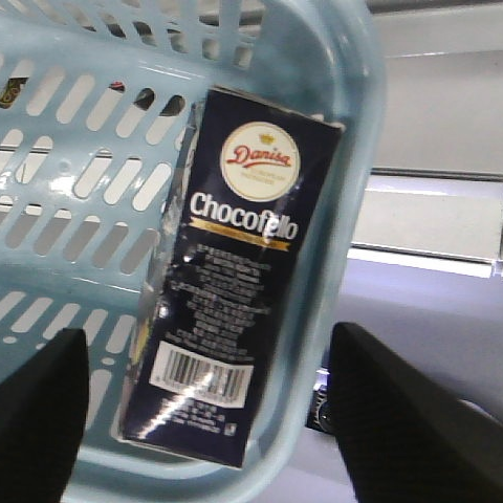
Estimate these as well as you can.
Treated as a south-up map, would the barcode seen at (199, 375) lie to the south of the Danisa logo seen at (260, 157)?
no
Using top-left origin pixel coordinates, which of the barcode seen at (199, 375) or the Danisa logo seen at (260, 157) has the maximum vertical coordinate?
the barcode
